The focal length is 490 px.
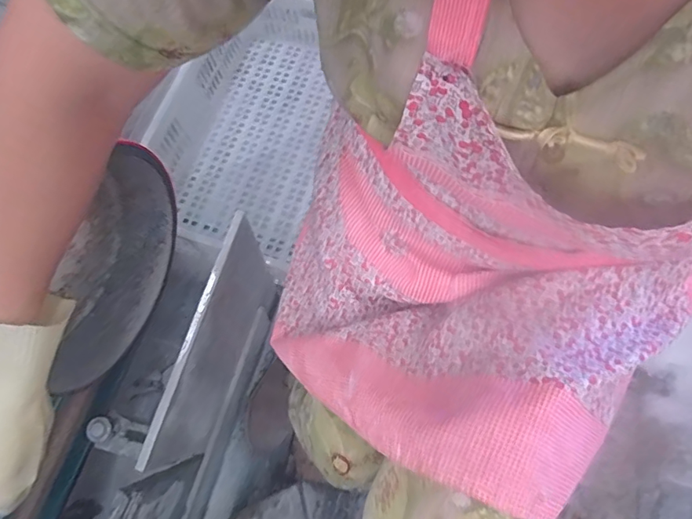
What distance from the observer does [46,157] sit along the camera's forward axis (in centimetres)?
25.6

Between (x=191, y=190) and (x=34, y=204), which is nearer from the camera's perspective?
(x=34, y=204)

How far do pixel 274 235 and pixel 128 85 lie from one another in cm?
73.6

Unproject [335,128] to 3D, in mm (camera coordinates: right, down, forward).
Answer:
(-9, -116, 436)

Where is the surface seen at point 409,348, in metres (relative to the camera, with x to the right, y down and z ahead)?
(0.051, 0.072, 0.394)

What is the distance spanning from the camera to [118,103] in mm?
269

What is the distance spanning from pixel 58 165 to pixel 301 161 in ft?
2.693

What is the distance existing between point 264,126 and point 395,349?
2.738 ft

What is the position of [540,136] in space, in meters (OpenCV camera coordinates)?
(0.089, -0.057, 0.224)

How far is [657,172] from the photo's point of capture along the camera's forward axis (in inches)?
8.10

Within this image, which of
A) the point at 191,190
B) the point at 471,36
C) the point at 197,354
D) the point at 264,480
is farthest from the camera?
the point at 191,190

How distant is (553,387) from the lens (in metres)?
0.291

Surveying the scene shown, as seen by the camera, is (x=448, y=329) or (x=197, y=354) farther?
(x=197, y=354)

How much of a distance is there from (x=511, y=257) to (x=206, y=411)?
522mm

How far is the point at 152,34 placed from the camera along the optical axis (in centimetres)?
22.3

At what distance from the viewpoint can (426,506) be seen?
10.62 inches

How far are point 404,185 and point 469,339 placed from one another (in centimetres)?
12.0

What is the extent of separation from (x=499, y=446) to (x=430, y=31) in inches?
8.65

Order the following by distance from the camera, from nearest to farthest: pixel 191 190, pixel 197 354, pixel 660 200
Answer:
pixel 660 200 < pixel 197 354 < pixel 191 190

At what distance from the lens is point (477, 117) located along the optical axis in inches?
8.72

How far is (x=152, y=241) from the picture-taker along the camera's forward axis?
0.656 metres

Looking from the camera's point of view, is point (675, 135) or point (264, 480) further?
point (264, 480)

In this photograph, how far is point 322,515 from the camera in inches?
39.21
